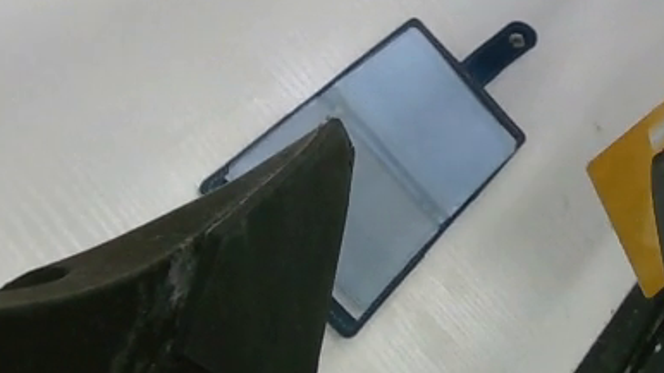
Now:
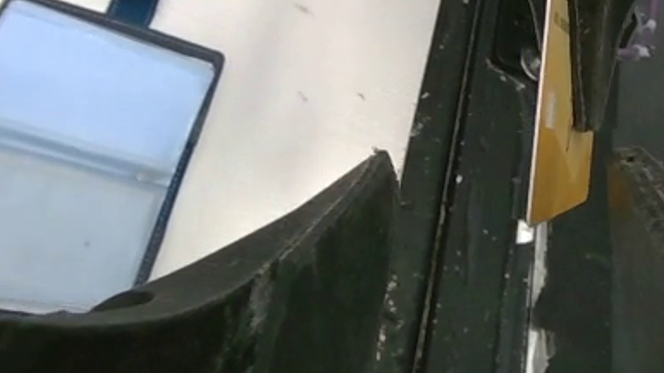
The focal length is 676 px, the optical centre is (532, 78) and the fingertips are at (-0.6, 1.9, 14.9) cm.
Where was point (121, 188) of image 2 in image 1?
[411, 207]
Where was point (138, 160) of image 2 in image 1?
[430, 192]
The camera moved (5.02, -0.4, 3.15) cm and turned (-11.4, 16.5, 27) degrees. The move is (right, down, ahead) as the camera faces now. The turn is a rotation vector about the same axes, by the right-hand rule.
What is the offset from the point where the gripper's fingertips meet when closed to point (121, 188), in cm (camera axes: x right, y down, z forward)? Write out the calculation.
Same point in image 1: (411, 207)
Lens distortion: small
Without the rotation = (411, 207) rotated by (11.4, -16.5, -27) degrees = (254, 170)
Shift in x = 254 - 121 = 133 px
Pixels from centre = 254 - 532 = -278 px
Depth = (focal length * move right - pixels from centre * move ahead) / shift = (676 * 5.02 - (-278) * 3.15) / 133 = (3393.52 - (-875.7)) / 133 = 4269.22 / 133 = 32.1 cm
Right of the camera ≈ -19.8 cm
Down from the camera ≈ 5.3 cm
From the fingertips = (right, down, depth) - fingertips = (-19.8, 5.3, 32.1) - (-0.6, 1.9, 14.9) = (-19.2, 3.4, 17.2) cm
Would the fingertips close on that exact spot? no
